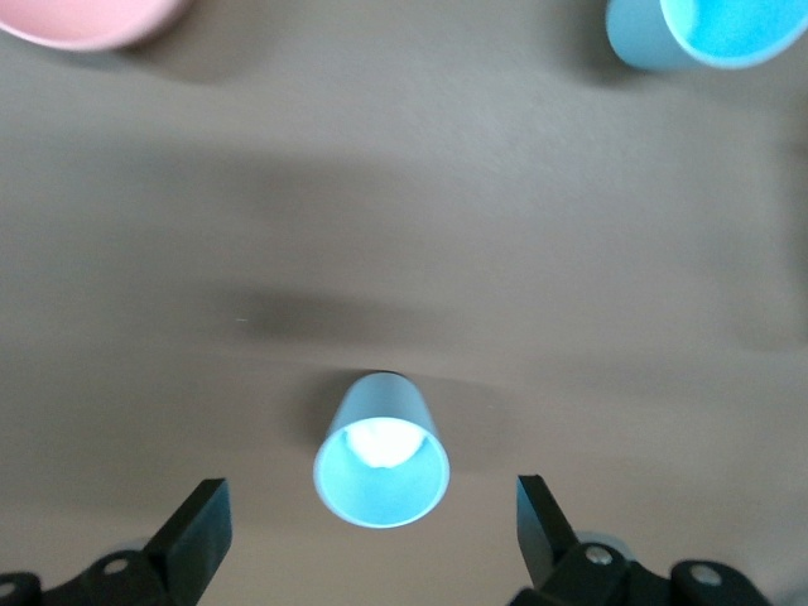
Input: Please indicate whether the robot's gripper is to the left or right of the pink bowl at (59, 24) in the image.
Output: Right
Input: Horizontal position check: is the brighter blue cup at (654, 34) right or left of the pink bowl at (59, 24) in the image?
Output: Right
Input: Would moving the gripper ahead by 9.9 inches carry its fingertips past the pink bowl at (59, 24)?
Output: Yes
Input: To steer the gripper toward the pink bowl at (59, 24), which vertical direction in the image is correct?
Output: Up
